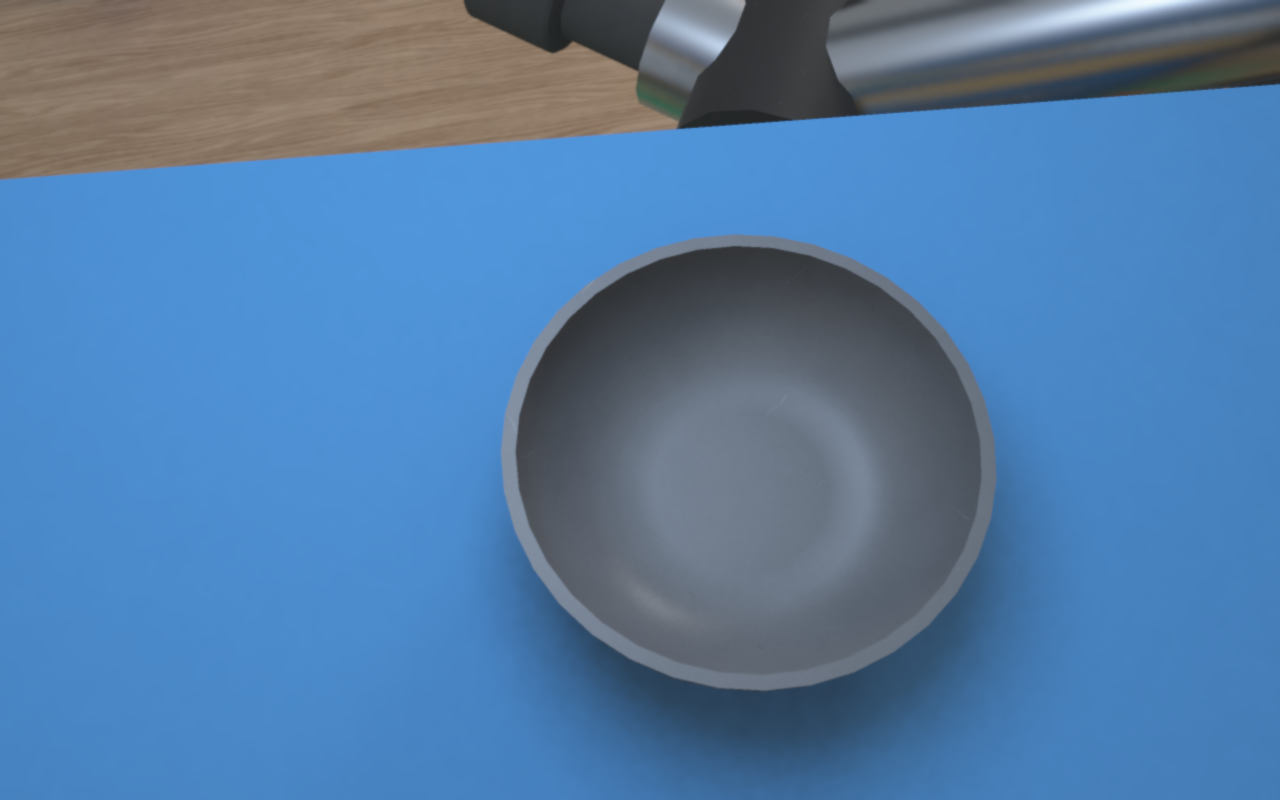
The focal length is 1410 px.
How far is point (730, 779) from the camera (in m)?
0.290
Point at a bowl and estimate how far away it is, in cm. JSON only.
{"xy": [748, 462], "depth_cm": 31.6}
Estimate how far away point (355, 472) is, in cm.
31.9
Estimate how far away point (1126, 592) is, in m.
0.307
